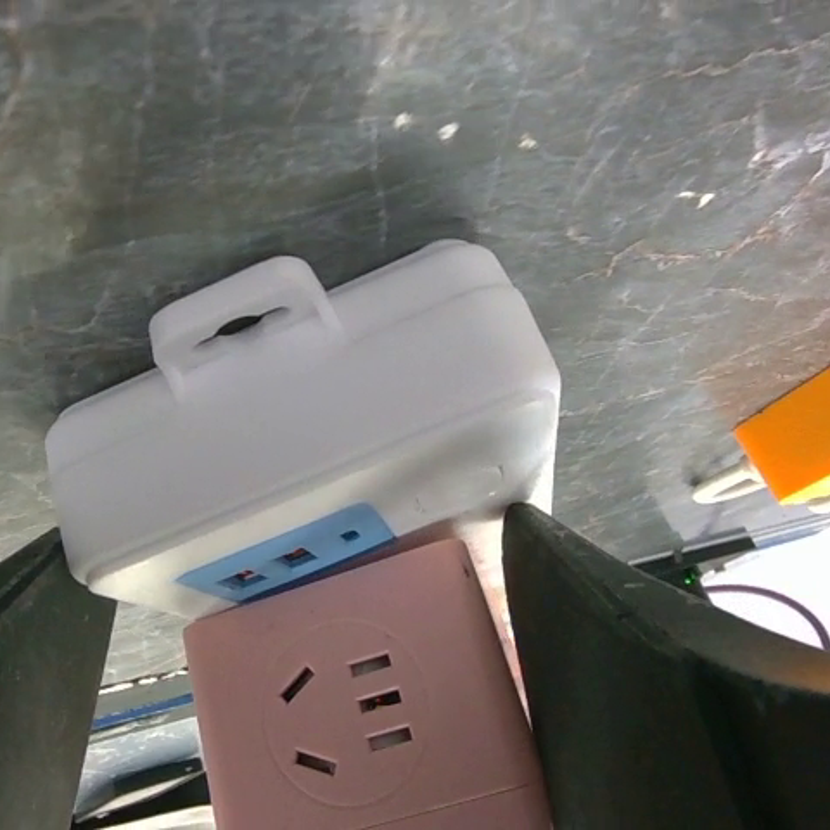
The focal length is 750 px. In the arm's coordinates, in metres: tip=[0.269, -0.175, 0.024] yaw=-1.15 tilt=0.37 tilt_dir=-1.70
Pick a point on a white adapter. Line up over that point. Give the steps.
White adapter: at (336, 422)
Going straight down, the gripper lands at: (283, 436)
Gap right in the image: about 0.002 m
Gap up in the image: about 0.048 m
Image right, in the arm's axes = (cos(yaw), sin(yaw)) = (cos(-1.15), sin(-1.15)) = (0.408, -0.913)
Image up, in the arm's axes = (-sin(yaw), cos(yaw)) = (0.913, 0.408)
Move = gap right * image right + gap up * image up = 0.002 * (0.408, -0.913) + 0.048 * (0.913, 0.408) = (0.045, 0.018) m
Goal = tip + move = (0.269, -0.175) + (0.045, 0.018) = (0.314, -0.157) m
Distance to move = sqrt(0.045^2 + 0.018^2) = 0.048 m
Lined up already (within 0.02 m)? 0.048 >= 0.02, so no
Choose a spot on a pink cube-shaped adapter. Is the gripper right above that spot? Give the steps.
Pink cube-shaped adapter: at (365, 734)
Going straight down, the gripper lands at: (283, 436)
Gap right in the image: about -0.005 m, after correcting for the viewing angle (in raw pixels, the point is right of the landing spot)
Gap up in the image: about 0.009 m, after correcting for the viewing angle (in raw pixels, the point is below the landing spot)
Image right, in the arm's axes = (cos(yaw), sin(yaw)) = (cos(-1.15), sin(-1.15)) = (0.408, -0.913)
Image up, in the arm's axes = (-sin(yaw), cos(yaw)) = (0.913, 0.408)
Move = gap right * image right + gap up * image up = -0.005 * (0.408, -0.913) + 0.009 * (0.913, 0.408) = (0.006, 0.008) m
Goal = tip + move = (0.269, -0.175) + (0.006, 0.008) = (0.275, -0.167) m
Distance to move = sqrt(0.006^2 + 0.008^2) = 0.010 m
Lined up (within 0.02 m)? 0.010 < 0.02, so yes
